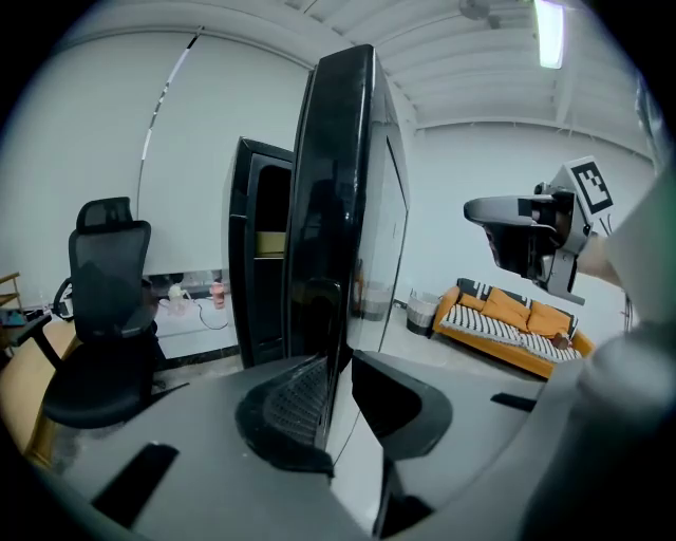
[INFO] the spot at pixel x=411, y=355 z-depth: 1.21 m.
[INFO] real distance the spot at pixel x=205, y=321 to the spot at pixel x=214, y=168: 1.01 m.
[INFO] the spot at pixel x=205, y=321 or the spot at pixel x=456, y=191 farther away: The spot at pixel x=456, y=191.
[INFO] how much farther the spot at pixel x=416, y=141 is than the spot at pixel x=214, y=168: 1.03 m.
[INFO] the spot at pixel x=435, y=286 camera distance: 1.92 m.
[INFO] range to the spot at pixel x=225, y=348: 0.91 m.
